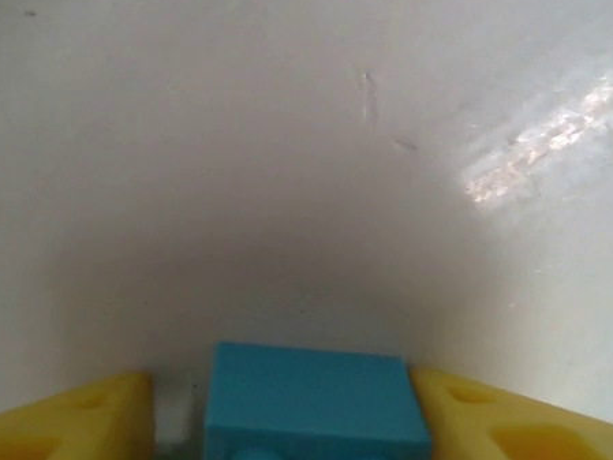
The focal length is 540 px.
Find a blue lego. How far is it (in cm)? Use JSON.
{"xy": [317, 438], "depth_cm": 7.1}
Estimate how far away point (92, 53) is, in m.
0.07
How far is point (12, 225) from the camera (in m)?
0.08
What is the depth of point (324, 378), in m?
0.08
